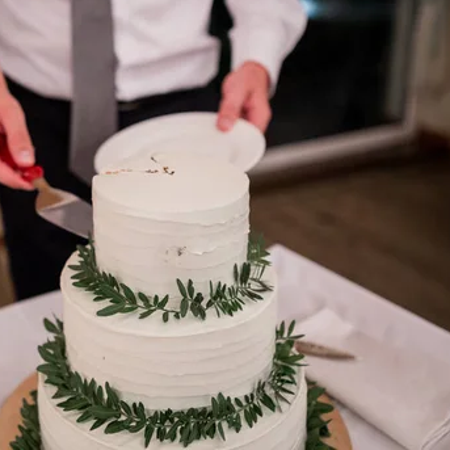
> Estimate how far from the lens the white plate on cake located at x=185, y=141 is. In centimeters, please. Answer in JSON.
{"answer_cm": 134}
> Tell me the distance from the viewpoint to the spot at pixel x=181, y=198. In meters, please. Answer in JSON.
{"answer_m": 0.99}
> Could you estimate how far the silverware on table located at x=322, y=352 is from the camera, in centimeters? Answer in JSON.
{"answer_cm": 123}
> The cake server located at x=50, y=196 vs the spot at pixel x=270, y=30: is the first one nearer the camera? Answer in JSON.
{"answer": true}
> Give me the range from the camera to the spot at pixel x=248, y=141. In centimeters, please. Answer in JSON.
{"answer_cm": 131}
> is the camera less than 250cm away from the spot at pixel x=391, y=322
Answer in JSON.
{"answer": true}
